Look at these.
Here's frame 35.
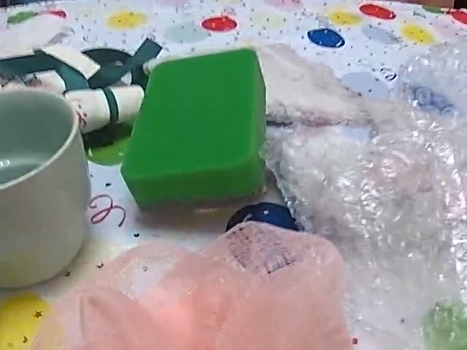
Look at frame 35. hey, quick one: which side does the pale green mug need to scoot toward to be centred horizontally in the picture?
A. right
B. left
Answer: A.
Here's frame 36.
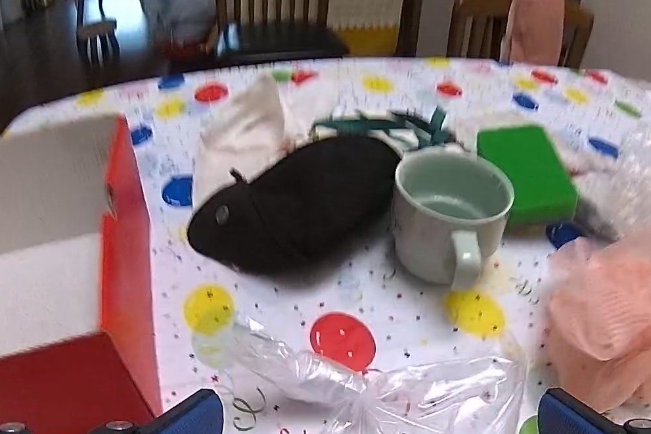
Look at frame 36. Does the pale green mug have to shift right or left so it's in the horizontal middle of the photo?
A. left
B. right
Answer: A.
